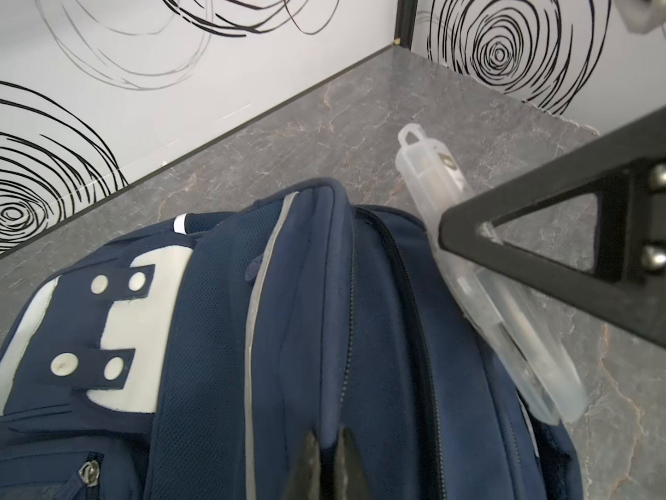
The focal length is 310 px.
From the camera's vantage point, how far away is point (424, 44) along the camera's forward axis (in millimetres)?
695

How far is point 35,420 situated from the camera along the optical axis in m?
0.205

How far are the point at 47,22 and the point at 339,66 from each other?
455mm

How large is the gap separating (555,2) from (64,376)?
2.417 feet

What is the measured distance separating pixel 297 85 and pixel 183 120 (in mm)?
225

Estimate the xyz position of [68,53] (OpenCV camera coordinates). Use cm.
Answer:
(-32.6, -22.5, 38.6)

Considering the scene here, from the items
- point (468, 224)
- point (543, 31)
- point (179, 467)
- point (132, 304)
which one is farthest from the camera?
point (543, 31)

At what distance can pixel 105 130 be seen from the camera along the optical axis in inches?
17.73

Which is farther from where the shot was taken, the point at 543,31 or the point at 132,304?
the point at 543,31

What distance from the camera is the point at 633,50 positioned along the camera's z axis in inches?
17.73

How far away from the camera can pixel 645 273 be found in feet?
0.303

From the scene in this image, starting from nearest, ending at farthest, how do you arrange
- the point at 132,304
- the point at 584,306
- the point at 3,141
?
1. the point at 584,306
2. the point at 132,304
3. the point at 3,141

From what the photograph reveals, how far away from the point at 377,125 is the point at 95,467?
1.684 feet

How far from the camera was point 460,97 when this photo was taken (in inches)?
21.78

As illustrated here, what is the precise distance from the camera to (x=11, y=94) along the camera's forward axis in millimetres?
373

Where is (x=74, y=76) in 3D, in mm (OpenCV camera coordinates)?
(-332, -207, 401)

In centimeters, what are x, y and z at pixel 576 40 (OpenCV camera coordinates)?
(37.2, -29.8, 49.3)

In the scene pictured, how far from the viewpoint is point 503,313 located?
0.133 m

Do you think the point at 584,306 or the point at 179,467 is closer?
the point at 584,306

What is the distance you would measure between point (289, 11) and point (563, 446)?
63.0 centimetres

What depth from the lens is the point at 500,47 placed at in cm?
58.1

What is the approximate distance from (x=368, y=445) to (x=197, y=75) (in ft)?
1.758

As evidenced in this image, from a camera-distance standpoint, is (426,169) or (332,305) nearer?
(332,305)
